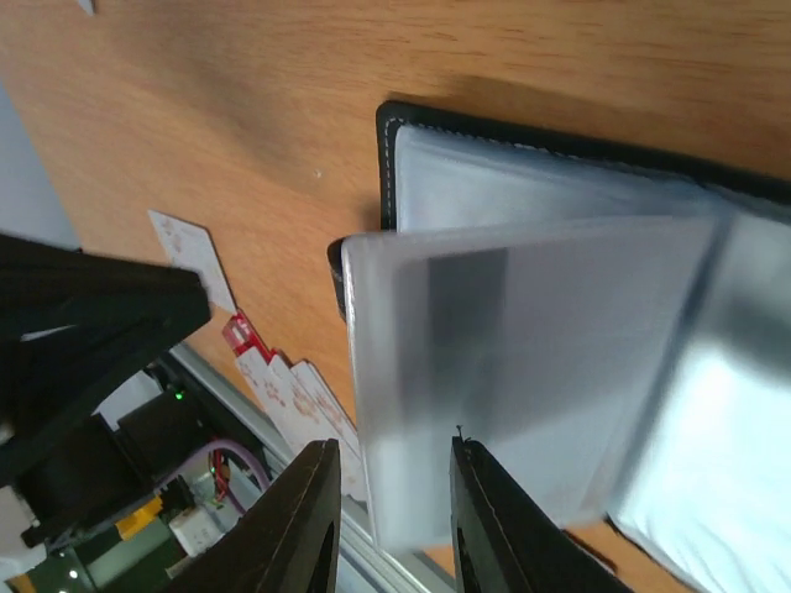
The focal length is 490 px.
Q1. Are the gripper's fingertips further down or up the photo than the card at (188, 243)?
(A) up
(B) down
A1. B

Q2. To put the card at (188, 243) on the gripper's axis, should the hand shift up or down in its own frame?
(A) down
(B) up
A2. A

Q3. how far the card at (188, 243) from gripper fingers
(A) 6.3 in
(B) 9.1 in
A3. B

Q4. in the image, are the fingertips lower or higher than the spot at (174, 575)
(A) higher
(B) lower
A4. A

